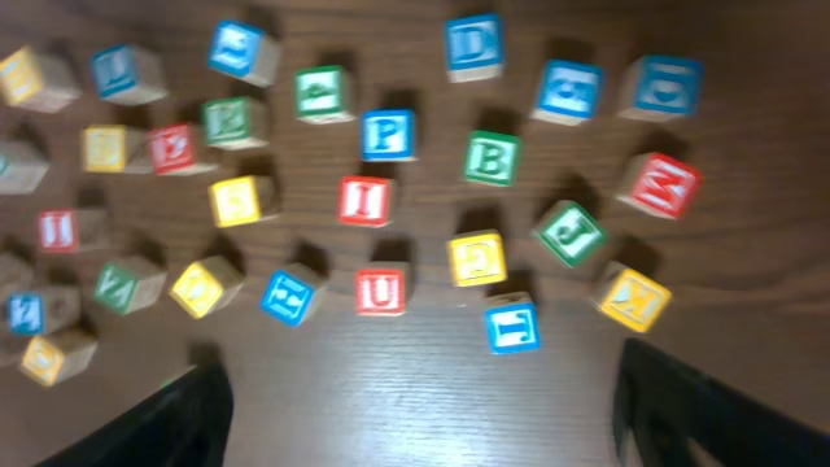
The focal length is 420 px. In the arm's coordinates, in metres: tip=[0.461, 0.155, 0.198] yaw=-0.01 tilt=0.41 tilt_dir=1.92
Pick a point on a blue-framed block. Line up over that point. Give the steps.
Blue-framed block: at (387, 125)
Where the gripper would land: (454, 274)
Error right in the image ≈ -0.043 m
Error up in the image ≈ 0.094 m
Image right, in the arm's axes = (cos(yaw), sin(yaw)) = (cos(-0.01), sin(-0.01)) = (1.000, -0.010)
Image up, in the arm's axes = (-sin(yaw), cos(yaw)) = (0.010, 1.000)
Move = error right × image right + error up × image up = -0.043 × (1.000, -0.010) + 0.094 × (0.010, 1.000) = (-0.042, 0.094) m
Target = tip + move = (0.461, 0.155) + (-0.042, 0.094) = (0.419, 0.249) m
Distance to move = √((-0.042)² + 0.094²) = 0.103 m
Lined up already (within 0.02 m)? 0.103 ≥ 0.02, so no
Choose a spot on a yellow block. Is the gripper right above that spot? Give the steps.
Yellow block: at (476, 252)
Where the gripper would land: (454, 274)
Error right in the image ≈ 0.014 m
Error up in the image ≈ 0.015 m
Image right, in the arm's axes = (cos(yaw), sin(yaw)) = (cos(-0.01), sin(-0.01)) = (1.000, -0.010)
Image up, in the arm's axes = (-sin(yaw), cos(yaw)) = (0.010, 1.000)
Move = error right × image right + error up × image up = 0.014 × (1.000, -0.010) + 0.015 × (0.010, 1.000) = (0.014, 0.015) m
Target = tip + move = (0.461, 0.155) + (0.014, 0.015) = (0.475, 0.170) m
Distance to move = √(0.014² + 0.015²) = 0.021 m
Lined up (within 0.02 m)? 0.021 ≥ 0.02, so no
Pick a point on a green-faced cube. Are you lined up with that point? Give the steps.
Green-faced cube: at (568, 231)
Where the gripper would land: (454, 274)
Error right in the image ≈ 0.069 m
Error up in the image ≈ 0.029 m
Image right, in the arm's axes = (cos(yaw), sin(yaw)) = (cos(-0.01), sin(-0.01)) = (1.000, -0.010)
Image up, in the arm's axes = (-sin(yaw), cos(yaw)) = (0.010, 1.000)
Move = error right × image right + error up × image up = 0.069 × (1.000, -0.010) + 0.029 × (0.010, 1.000) = (0.069, 0.028) m
Target = tip + move = (0.461, 0.155) + (0.069, 0.028) = (0.530, 0.183) m
Distance to move = √(0.069² + 0.028²) = 0.074 m
Lined up (within 0.02 m)? 0.074 ≥ 0.02, so no
